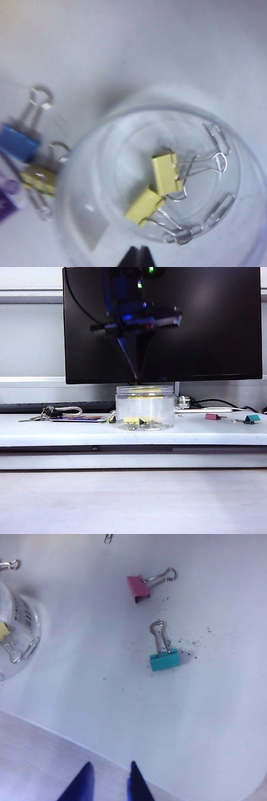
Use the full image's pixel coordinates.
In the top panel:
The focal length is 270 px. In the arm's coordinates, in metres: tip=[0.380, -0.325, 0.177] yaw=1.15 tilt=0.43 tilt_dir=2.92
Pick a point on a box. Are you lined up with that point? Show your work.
Box: at (168, 198)
Spot straight below the gripper: (164, 193)
Error right in the picture: about 0.002 m
Error up in the picture: about -0.007 m
Picture right, in the arm's axes = (cos(yaw), sin(yaw)) = (cos(1.15), sin(1.15)) = (0.408, 0.913)
Picture up, in the arm's axes = (-sin(yaw), cos(yaw)) = (-0.913, 0.408)
Move = error right * picture right + error up * picture up = 0.002 * (0.408, 0.913) + (-0.007) * (-0.913, 0.408) = (0.007, -0.001) m
Target = tip + move = (0.380, -0.325) + (0.007, -0.001) = (0.387, -0.326) m
Distance to move = sqrt(0.007^2 + (-0.001)^2) = 0.007 m
Lined up (within 0.02 m)? 0.007 < 0.02, so yes
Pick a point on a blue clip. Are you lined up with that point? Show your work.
Blue clip: at (20, 139)
Spot straight below the gripper: (164, 193)
Error right in the picture: about -0.096 m
Error up in the picture: about 0.031 m
Picture right, in the arm's axes = (cos(yaw), sin(yaw)) = (cos(1.15), sin(1.15)) = (0.408, 0.913)
Picture up, in the arm's axes = (-sin(yaw), cos(yaw)) = (-0.913, 0.408)
Move = error right * picture right + error up * picture up = -0.096 * (0.408, 0.913) + 0.031 * (-0.913, 0.408) = (-0.067, -0.075) m
Target = tip + move = (0.380, -0.325) + (-0.067, -0.075) = (0.313, -0.400) m
Distance to move = sqrt((-0.067)^2 + (-0.075)^2) = 0.101 m
Lined up (within 0.02 m)? 0.101 >= 0.02, so no
